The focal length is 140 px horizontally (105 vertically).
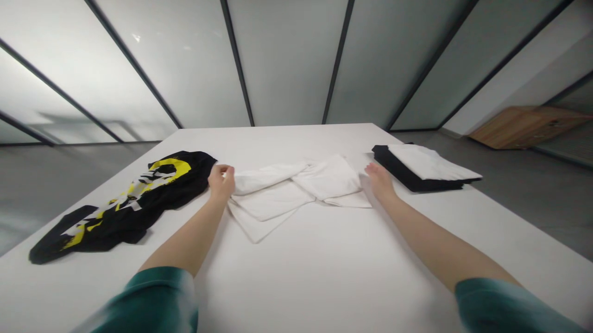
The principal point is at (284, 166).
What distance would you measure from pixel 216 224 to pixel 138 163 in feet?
1.82

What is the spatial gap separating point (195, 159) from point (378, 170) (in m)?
0.68

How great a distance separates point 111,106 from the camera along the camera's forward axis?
1.80 metres

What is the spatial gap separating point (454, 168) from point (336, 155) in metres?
0.34

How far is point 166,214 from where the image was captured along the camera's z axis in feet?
1.31

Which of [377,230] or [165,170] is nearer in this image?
[377,230]

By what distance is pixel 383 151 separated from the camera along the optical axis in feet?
1.84

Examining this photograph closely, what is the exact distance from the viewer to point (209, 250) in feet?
1.02

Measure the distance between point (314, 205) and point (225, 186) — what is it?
9.68 inches

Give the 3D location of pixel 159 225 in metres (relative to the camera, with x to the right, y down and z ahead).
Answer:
(-0.324, 0.202, 0.374)

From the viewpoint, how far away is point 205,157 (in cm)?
61.1

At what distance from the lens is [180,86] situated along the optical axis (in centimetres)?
148.7

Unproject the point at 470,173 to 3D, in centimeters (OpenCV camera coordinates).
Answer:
(55.4, 2.5, 42.6)

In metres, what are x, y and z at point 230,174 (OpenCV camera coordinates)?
(-0.141, 0.024, 0.384)

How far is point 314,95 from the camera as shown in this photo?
67.53 inches

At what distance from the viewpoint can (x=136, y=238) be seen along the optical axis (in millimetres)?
335

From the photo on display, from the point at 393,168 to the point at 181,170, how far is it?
30.96 inches

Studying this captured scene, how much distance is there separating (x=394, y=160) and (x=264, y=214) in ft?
1.65

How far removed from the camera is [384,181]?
393 mm
